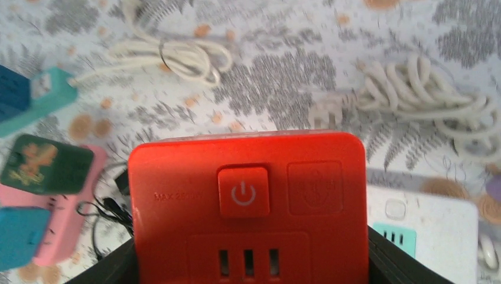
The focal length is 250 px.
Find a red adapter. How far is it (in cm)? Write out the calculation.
Pixel: (249, 213)
Endpoints: (132, 207), (365, 207)
Span in pixels = 365 - 132 = 233 px
Real span ≈ 6.1 cm
Distance from the camera = focal length × real span / span in pixels = 250 × 6.1 / 233 = 6.5 cm
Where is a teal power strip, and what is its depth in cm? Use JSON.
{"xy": [402, 236], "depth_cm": 21.4}
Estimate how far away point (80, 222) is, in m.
0.32
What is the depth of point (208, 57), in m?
0.31
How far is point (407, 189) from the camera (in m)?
0.25
